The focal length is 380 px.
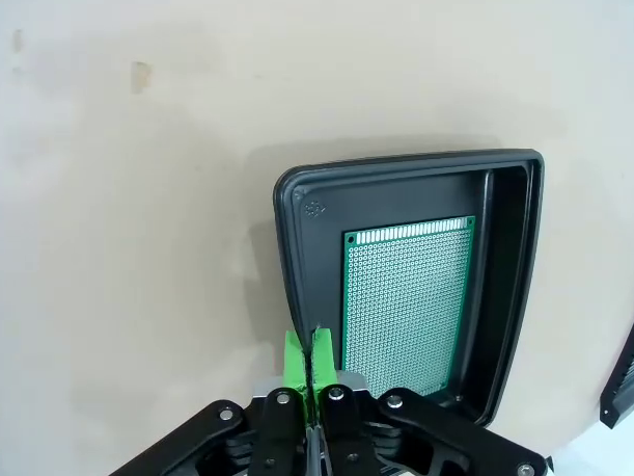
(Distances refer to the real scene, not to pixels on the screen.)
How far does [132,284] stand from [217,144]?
0.069m

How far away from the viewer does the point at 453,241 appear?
17.1cm

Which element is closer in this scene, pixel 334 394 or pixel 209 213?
pixel 334 394

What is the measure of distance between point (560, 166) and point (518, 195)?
0.287ft

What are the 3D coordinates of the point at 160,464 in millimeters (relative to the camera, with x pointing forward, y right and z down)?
(74, -38, 55)

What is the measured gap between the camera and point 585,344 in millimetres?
303

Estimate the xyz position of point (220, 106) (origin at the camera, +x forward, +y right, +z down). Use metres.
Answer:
(0.137, -0.038, -0.051)

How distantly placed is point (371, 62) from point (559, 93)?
13.9cm

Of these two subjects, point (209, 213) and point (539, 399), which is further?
point (539, 399)

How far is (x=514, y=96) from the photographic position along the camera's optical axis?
18.1 cm

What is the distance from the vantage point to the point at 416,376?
192mm

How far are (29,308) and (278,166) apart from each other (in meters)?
0.130

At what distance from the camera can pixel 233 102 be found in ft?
0.454

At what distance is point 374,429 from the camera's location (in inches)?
3.82

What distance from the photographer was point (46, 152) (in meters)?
0.118

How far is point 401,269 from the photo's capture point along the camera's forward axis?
0.542 feet
